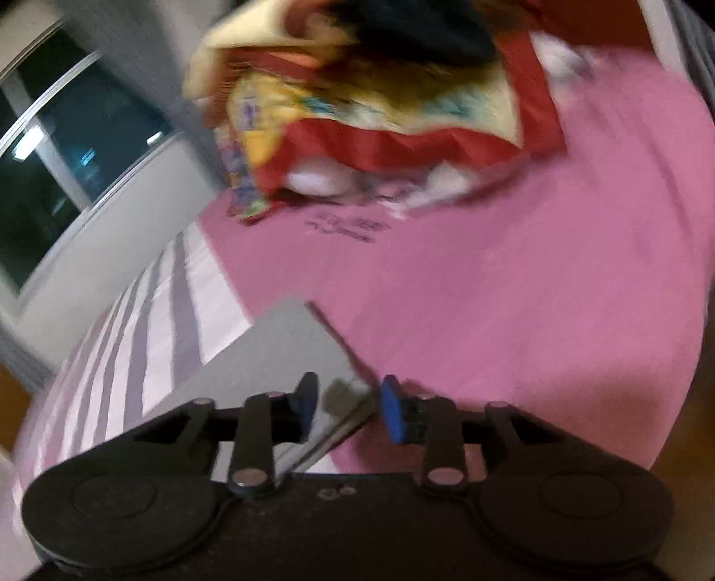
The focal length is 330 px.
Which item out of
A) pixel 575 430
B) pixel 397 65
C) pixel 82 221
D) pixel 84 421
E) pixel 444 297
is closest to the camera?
pixel 575 430

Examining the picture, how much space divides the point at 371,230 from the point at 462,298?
15.8 centimetres

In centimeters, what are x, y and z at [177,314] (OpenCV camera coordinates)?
(-27.6, 1.4, 47.0)

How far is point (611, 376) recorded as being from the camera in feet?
0.39

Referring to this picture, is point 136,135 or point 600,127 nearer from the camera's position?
point 600,127

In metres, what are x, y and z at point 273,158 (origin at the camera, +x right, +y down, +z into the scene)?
(-0.114, -0.213, 0.436)

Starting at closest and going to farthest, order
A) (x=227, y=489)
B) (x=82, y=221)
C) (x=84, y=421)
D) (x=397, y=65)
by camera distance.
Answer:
(x=227, y=489), (x=397, y=65), (x=84, y=421), (x=82, y=221)

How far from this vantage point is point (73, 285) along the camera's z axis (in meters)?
1.52

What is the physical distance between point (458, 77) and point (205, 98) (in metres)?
0.60

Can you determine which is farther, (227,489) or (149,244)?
(149,244)

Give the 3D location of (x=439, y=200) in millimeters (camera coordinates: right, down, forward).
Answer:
(86, -105, 308)

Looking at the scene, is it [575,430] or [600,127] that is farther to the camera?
[600,127]

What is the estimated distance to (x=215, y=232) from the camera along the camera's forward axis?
732 mm

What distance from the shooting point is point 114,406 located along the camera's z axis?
38.4 centimetres

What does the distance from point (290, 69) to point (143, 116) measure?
1.92 meters

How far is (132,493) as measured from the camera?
4.3cm

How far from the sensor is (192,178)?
176.9 centimetres

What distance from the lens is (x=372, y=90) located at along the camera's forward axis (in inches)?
13.41

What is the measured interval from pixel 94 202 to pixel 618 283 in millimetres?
2299

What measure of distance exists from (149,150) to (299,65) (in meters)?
1.88

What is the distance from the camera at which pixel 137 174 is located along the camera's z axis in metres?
1.59

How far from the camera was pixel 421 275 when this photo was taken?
24.2 centimetres

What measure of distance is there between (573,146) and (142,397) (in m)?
0.56
